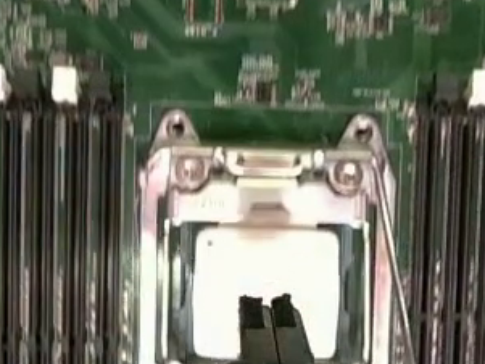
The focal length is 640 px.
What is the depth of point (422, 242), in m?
0.194
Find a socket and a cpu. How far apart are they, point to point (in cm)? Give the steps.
Socket: at (165, 242), depth ~ 19.4 cm
Cpu: at (237, 264), depth ~ 18.9 cm
Gap across the image ~ 2.3 cm
Depth gap = 19.4 - 18.9 = 0.5 cm
Total distance = sqrt(gap across the image**2 + depth gap**2) = sqrt(2.3**2 + 0.5**2) = 2.4 cm
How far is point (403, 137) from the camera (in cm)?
19.5
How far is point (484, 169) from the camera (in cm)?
19.1
